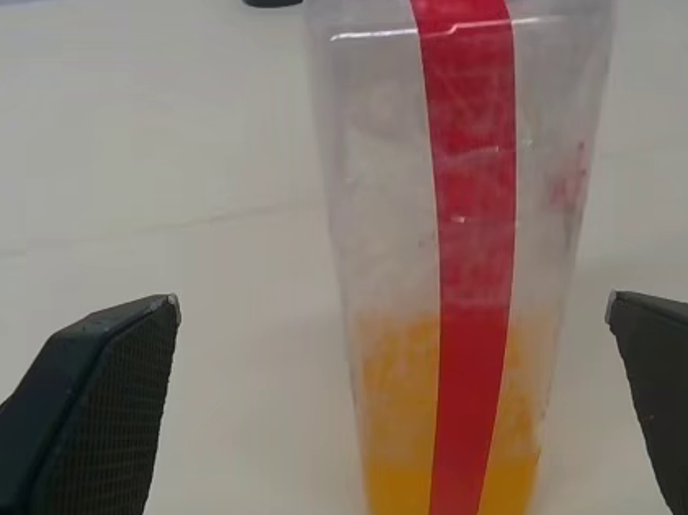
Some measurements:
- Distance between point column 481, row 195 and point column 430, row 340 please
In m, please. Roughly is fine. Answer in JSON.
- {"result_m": 0.03}
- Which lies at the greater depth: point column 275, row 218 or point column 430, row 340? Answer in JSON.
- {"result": "point column 275, row 218"}
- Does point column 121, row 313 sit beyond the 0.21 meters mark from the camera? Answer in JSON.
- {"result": false}
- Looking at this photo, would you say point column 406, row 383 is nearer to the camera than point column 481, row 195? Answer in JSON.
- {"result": false}
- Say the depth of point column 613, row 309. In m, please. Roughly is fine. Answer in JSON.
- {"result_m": 0.10}
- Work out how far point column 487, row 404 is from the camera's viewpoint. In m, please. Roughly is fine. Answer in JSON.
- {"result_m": 0.13}
